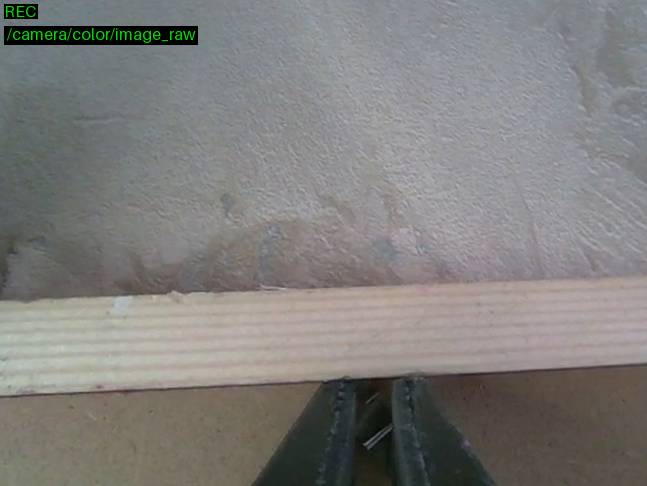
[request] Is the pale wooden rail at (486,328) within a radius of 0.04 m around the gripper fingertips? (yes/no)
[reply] Yes.
